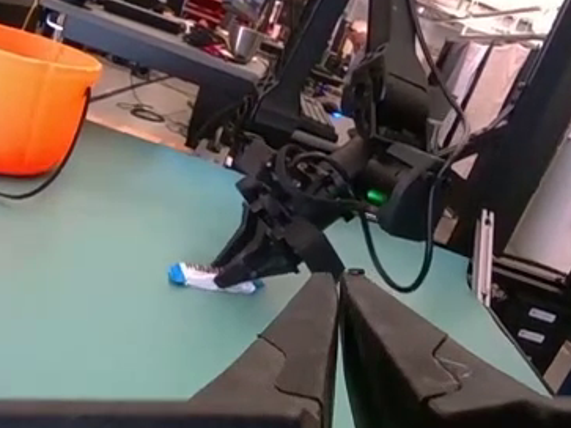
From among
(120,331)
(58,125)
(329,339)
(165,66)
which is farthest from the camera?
(165,66)

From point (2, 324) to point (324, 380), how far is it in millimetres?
362

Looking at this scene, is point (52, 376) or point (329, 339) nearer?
point (329, 339)

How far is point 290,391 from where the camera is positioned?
59mm

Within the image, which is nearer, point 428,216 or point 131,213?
point 428,216

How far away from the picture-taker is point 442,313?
0.651 m

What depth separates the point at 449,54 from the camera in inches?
196.69

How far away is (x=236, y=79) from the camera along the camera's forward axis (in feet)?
3.429

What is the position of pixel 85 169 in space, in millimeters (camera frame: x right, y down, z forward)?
(-258, -58, 657)

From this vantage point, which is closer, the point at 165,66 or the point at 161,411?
the point at 161,411

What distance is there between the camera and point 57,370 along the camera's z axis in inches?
13.24

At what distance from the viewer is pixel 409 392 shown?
0.200 ft

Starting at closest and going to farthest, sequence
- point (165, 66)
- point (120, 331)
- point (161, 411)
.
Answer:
point (161, 411), point (120, 331), point (165, 66)

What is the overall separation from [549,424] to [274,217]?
0.430 m

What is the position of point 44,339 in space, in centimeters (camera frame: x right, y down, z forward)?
(-16.8, 8.7, 35.8)

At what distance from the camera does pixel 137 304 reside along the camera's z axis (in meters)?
0.436

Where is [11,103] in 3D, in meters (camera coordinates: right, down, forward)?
(-0.278, -0.113, 0.516)

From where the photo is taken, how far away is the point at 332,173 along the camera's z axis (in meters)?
0.464

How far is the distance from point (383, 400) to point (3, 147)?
0.570 meters

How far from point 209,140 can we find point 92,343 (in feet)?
2.250

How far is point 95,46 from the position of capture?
1.094 meters
